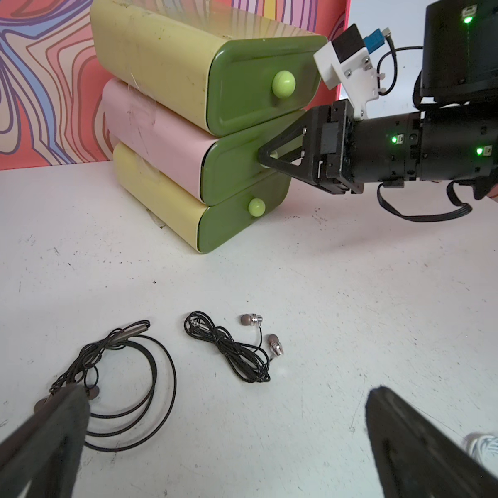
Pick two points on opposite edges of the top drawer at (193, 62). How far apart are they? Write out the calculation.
Physical size ≈ 26.0 cm
Opposite edges: (92, 30), (311, 99)
Size in pixels = √((311 − 92)² + (99 − 30)²) = 230 px
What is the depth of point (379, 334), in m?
0.318
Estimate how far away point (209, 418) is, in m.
0.239
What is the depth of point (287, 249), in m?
0.401
